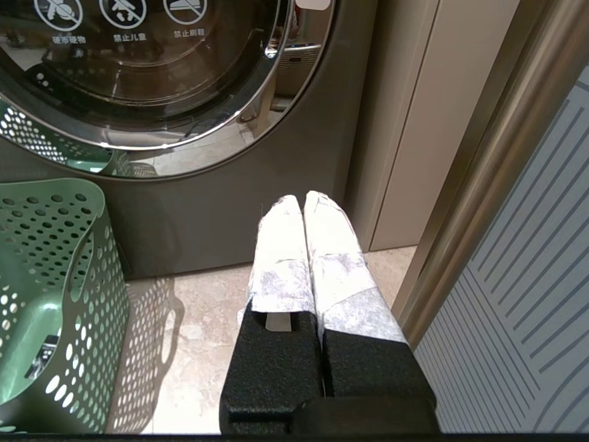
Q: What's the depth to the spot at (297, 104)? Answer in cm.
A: 61.0 cm
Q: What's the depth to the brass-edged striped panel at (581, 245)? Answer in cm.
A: 26.7 cm
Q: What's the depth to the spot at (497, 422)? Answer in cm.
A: 37.7 cm
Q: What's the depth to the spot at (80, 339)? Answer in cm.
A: 51.9 cm
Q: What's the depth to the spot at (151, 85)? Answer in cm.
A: 53.9 cm
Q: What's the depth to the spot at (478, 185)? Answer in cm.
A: 33.1 cm
